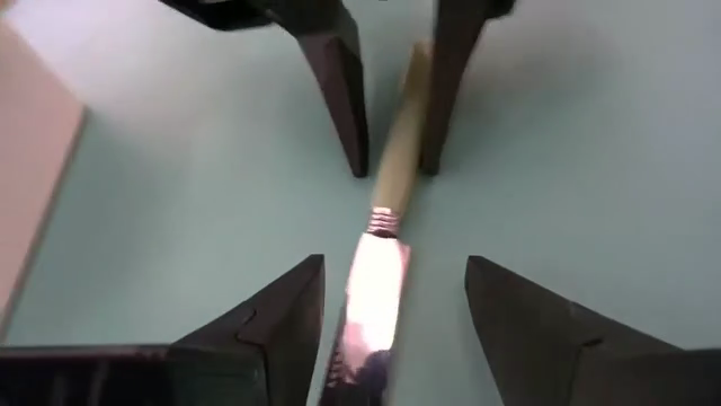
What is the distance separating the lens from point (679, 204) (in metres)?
0.122

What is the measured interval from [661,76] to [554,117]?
48 mm

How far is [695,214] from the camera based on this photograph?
0.391ft

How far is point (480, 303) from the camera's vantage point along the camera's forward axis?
3.70 inches

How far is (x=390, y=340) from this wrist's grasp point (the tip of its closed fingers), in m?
0.025

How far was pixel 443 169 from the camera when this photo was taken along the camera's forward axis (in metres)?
0.148

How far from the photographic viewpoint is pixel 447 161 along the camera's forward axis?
0.150 m

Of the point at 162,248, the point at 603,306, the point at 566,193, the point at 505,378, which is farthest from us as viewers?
the point at 162,248

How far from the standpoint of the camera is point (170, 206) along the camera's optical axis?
16.8 cm

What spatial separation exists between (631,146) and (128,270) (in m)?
0.208

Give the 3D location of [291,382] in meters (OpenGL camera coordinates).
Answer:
(-0.014, -0.035, -0.072)

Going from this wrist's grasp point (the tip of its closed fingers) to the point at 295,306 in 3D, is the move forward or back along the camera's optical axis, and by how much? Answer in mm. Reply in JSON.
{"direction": "back", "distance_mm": 37}

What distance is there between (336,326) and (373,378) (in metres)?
0.022

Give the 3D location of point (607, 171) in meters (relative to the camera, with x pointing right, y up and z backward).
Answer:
(0.090, 0.013, -0.133)

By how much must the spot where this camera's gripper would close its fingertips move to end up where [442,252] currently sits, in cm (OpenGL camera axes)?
(1.8, 0.3, -2.1)

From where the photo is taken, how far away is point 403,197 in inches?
5.56

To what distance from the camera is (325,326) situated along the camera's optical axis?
0.412 ft

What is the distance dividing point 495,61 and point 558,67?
0.091 ft

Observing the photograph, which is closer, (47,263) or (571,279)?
(571,279)

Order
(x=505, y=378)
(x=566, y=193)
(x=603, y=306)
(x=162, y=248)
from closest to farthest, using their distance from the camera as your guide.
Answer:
(x=505, y=378), (x=603, y=306), (x=566, y=193), (x=162, y=248)

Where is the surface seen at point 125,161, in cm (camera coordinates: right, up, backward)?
(-12.5, 2.3, -19.0)

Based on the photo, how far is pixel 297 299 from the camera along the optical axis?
7.5 cm

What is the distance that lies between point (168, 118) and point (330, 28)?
116 millimetres

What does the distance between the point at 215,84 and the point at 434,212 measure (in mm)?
149

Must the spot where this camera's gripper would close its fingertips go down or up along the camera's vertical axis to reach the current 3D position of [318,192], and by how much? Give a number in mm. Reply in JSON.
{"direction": "up", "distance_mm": 25}

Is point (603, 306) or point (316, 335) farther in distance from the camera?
point (603, 306)

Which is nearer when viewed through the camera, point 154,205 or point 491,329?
point 491,329
